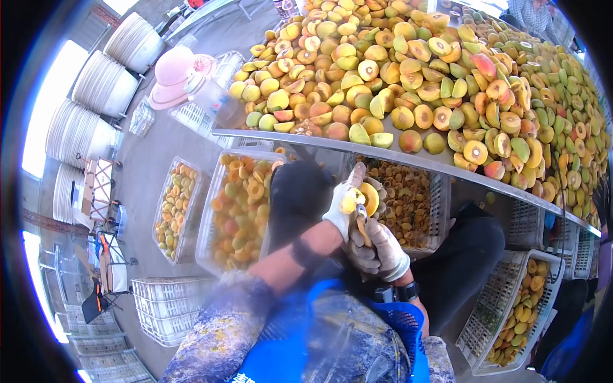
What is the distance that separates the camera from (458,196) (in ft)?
2.42

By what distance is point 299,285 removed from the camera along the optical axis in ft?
1.07

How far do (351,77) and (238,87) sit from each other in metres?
0.35

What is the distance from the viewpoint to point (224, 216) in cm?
73.0

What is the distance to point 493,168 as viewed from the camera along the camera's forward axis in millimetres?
315

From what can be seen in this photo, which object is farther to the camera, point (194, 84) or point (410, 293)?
point (194, 84)

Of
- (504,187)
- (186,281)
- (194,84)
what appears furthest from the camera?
(186,281)

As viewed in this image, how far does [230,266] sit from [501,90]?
0.99m

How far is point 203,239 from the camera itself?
712 millimetres

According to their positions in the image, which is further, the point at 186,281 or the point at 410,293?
the point at 186,281

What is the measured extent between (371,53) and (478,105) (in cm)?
31.1

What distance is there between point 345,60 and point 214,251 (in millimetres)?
840

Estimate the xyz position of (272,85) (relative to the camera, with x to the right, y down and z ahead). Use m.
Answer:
(-0.154, -0.335, 0.517)

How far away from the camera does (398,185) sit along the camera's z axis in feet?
2.32

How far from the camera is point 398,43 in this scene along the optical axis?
0.37 m

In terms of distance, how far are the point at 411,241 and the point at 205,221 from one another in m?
0.82

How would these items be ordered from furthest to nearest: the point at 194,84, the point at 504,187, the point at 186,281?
the point at 186,281, the point at 194,84, the point at 504,187

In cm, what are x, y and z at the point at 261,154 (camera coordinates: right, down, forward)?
(-22.8, -15.1, 69.5)

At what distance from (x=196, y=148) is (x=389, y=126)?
53.02 inches

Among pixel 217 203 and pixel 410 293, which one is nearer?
pixel 410 293

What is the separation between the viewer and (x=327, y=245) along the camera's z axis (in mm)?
331

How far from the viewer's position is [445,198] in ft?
1.65

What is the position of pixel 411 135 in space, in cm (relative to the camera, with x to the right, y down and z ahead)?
(20.9, -14.2, 41.9)
